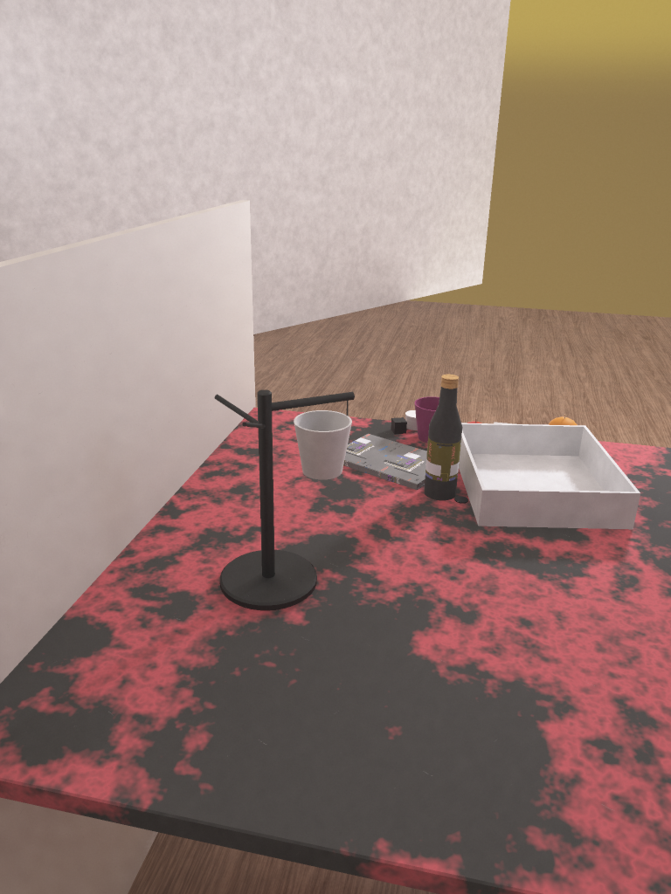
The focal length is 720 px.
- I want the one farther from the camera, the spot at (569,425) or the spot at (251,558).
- The spot at (569,425), I'd say.
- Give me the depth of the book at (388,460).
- About 1.46m from the camera.
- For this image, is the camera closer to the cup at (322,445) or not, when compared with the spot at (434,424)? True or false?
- True.
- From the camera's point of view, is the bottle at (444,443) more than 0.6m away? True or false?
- True.
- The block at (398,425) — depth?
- 1.61m, roughly.
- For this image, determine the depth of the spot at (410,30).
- It's about 5.06m away.
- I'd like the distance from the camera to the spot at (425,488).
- Around 1.34m.
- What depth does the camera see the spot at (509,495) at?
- It's roughly 1.22m from the lens.
